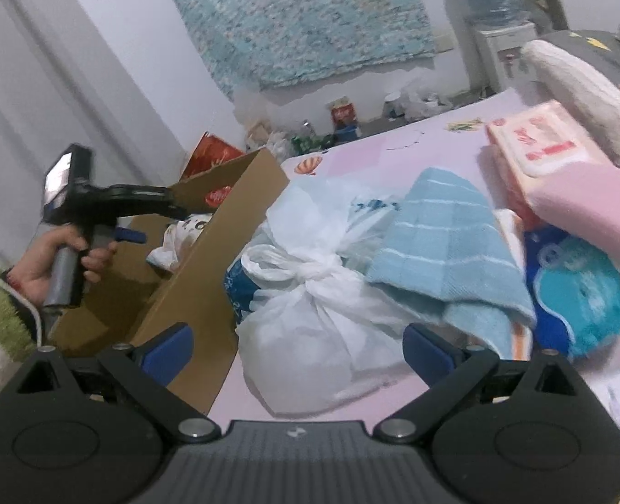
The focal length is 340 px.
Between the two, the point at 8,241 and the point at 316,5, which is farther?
the point at 316,5

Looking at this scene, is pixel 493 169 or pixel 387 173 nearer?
pixel 493 169

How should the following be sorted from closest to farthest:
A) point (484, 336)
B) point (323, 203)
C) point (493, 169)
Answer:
point (484, 336) < point (323, 203) < point (493, 169)

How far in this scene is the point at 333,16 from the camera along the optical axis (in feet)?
4.64

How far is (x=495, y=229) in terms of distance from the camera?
0.746ft

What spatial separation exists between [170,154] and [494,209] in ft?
4.95

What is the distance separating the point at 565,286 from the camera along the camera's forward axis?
0.20m

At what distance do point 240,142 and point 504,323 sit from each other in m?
1.88

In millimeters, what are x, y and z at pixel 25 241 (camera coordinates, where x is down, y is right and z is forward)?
(-39, -1166, 1063)

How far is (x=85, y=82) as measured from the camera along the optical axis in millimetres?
1271

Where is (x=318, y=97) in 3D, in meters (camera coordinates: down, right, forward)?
(-0.848, 0.054, 1.761)

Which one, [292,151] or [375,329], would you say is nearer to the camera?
[375,329]

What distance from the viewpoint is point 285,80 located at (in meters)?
1.70

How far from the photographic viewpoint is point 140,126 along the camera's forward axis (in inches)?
56.03

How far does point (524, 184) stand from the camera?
0.912ft

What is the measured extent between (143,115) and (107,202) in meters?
1.30

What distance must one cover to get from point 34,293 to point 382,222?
15.25 inches

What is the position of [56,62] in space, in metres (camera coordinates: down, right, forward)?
(-0.942, -1.252, 1.166)

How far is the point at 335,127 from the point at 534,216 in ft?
5.56

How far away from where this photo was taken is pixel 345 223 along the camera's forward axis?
0.973 feet

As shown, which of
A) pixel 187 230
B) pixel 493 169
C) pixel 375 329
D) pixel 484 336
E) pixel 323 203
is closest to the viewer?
pixel 484 336

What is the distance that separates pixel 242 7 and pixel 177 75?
20.03 inches

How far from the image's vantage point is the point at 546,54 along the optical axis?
34.6cm
